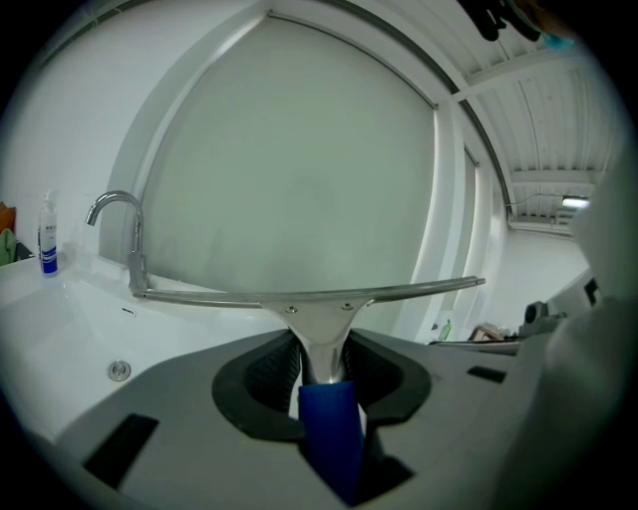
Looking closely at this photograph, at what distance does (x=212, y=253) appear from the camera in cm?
54.3

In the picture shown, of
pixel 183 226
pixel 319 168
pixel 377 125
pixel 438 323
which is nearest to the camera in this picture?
pixel 183 226

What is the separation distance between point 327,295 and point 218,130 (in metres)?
0.79

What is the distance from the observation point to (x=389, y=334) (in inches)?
40.12

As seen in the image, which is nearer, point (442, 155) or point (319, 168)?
point (319, 168)

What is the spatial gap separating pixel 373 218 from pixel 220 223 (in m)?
0.73

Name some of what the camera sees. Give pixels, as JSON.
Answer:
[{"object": "blue handle", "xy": [328, 427]}]

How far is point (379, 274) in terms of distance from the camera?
858mm

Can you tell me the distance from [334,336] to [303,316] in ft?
0.08

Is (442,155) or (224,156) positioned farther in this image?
(442,155)

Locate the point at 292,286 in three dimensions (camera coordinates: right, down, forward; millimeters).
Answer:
(-125, 149, 682)

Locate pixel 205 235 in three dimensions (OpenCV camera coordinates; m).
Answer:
(-0.460, -0.076, 0.524)

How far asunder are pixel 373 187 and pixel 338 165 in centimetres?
22.7

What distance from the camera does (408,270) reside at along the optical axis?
950 mm

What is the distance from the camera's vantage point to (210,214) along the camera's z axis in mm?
519

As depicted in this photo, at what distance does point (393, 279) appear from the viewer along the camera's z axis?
0.91 meters

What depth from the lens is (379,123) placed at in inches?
27.81

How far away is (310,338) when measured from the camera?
81 mm
